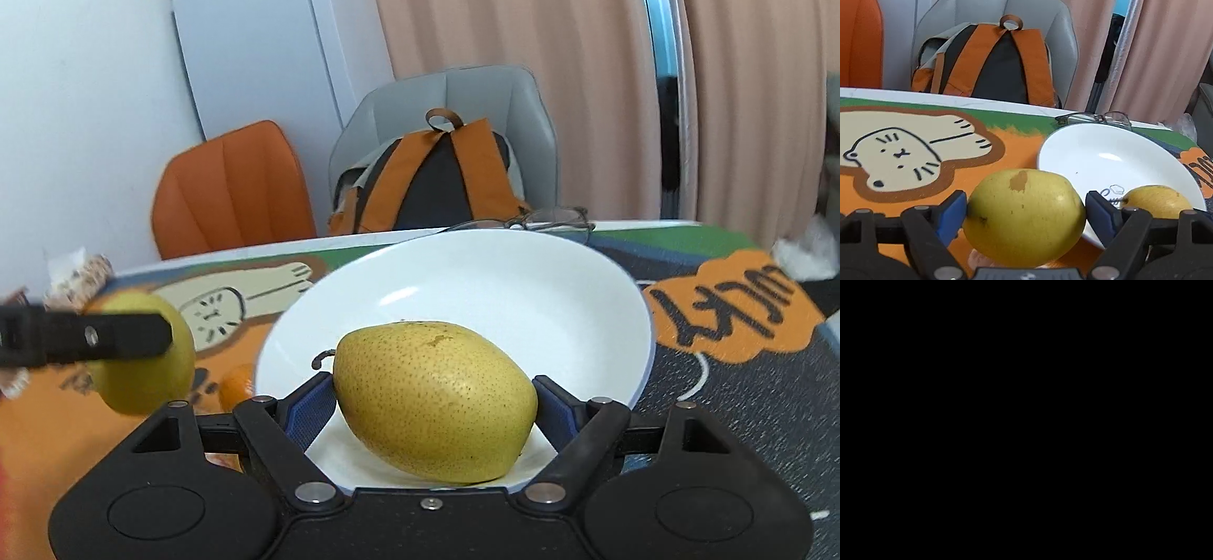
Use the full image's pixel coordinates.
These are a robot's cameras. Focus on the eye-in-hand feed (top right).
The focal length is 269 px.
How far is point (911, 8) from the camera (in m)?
0.837
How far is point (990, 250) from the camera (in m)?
0.124
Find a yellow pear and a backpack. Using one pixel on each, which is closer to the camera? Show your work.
Yellow pear: at (1024, 217), depth: about 11.8 cm
Backpack: at (990, 64), depth: about 63.5 cm
Compare the depths: 11.8 < 63.5
Closer to the camera: yellow pear
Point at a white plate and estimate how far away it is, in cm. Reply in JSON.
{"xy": [1088, 150], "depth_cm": 32.9}
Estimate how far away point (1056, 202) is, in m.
0.123
